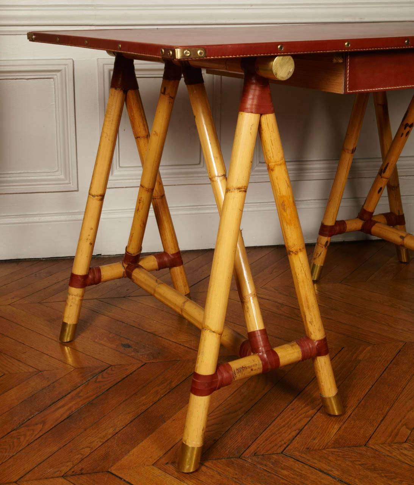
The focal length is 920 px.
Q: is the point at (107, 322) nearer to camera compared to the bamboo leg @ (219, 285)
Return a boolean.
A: False
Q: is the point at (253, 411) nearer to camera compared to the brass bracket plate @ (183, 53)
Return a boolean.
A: False
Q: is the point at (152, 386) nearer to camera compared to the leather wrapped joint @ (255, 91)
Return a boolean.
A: False
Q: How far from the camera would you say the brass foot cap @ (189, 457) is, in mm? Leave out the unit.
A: 1612
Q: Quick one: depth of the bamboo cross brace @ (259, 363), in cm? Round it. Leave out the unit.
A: 168
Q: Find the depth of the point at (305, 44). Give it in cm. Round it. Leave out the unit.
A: 147
